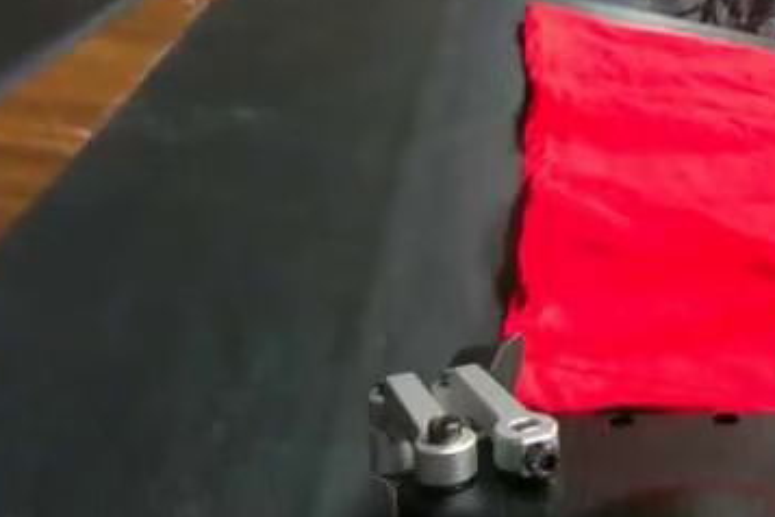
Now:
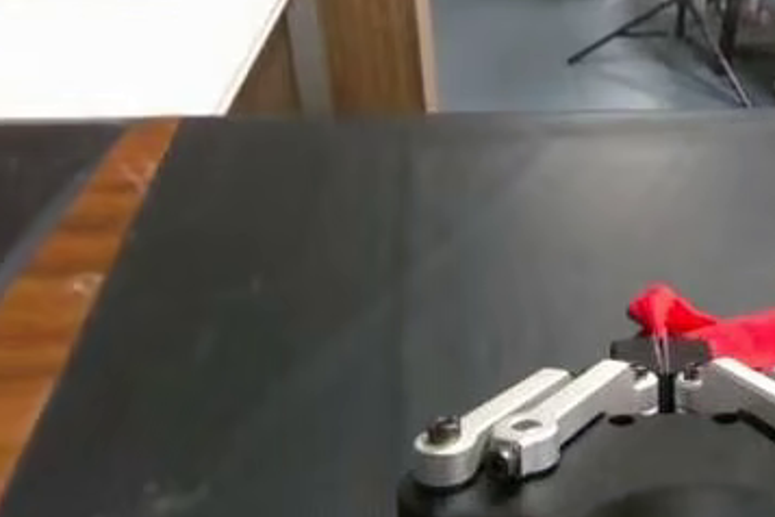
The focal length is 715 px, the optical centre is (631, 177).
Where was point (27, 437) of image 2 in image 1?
[157, 71]
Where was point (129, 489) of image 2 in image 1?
[224, 111]
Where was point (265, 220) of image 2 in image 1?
[332, 4]
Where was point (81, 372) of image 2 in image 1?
[194, 50]
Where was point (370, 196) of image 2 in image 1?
[413, 9]
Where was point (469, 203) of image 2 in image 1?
[489, 29]
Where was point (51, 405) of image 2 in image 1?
[173, 60]
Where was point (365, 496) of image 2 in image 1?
[384, 152]
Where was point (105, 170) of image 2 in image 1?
out of view
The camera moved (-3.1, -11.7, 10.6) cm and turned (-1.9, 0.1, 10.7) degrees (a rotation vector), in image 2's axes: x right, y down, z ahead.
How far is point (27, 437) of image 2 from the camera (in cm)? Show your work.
Same point in image 1: (157, 71)
Lens distortion: too large to triangulate
Depth ≈ 26.2 cm
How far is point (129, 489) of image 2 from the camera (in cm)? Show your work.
Same point in image 1: (224, 111)
Lens distortion: small
Without the rotation = (224, 111) rotated by (1.9, -0.1, -10.7) degrees = (214, 164)
Disparity in y = 164 − 489 = -325 px
Pixels from centre = 164 − 177 = -13 px
Depth = (focal length × move down − pixels from centre × move ahead) ÷ disparity = (715 × (-11.7) − (-13) × 10.6) ÷ (-325) = (-8365.5 − (-137.8)) ÷ (-325) = -8227.7 ÷ (-325) = 25.3 cm
